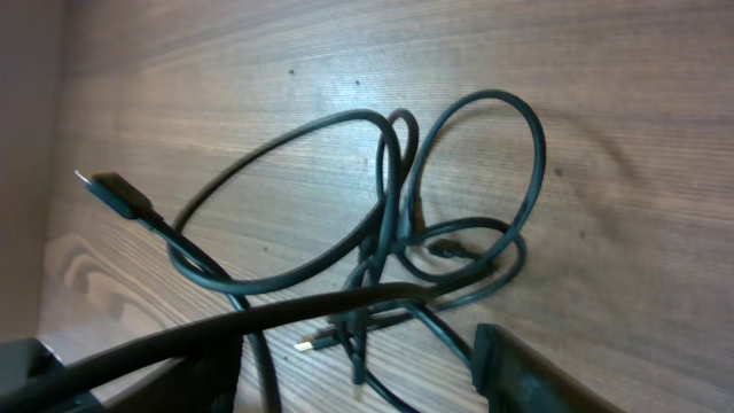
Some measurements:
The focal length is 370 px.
Query: The surface at [586, 62] and the surface at [29, 179]: distance?
Result: Approx. 90.3 centimeters
Query: Need depth of the surface at [29, 179] from the camera.
Result: Approx. 69.7 centimeters
Query: Camera-wise, the surface at [562, 273] or the surface at [240, 40], which is closer?
Result: The surface at [562, 273]
Query: Is it the case that the surface at [311, 176] is closer to the camera than the surface at [481, 216]?
Result: No
Query: Please tell me the depth of the surface at [586, 62] as seen from the camera.
Result: Approx. 23.1 centimeters
Query: Compute the depth of the surface at [73, 358] in camera coordinates.
Result: Approx. 63.7 centimeters
